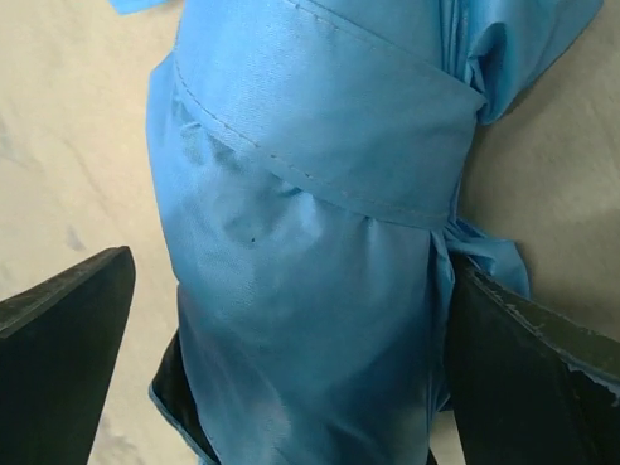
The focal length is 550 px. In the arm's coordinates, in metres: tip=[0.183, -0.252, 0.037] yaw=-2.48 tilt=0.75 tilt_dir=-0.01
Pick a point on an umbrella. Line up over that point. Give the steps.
Umbrella: at (377, 17)
Going straight down, the gripper lands at: (280, 260)
Gap right in the image ≈ 0.028 m
Gap up in the image ≈ 0.067 m
Image right, in the arm's axes = (cos(yaw), sin(yaw)) = (cos(-2.48), sin(-2.48)) = (-0.789, -0.614)
Image up, in the arm's axes = (-sin(yaw), cos(yaw)) = (0.614, -0.789)
Move = gap right × image right + gap up × image up = 0.028 × (-0.789, -0.614) + 0.067 × (0.614, -0.789) = (0.019, -0.070) m
Target = tip + move = (0.183, -0.252) + (0.019, -0.070) = (0.202, -0.322) m
Length of the move = √(0.019² + (-0.070)²) = 0.073 m
Lined up already (within 0.02 m)? 0.073 ≥ 0.02, so no
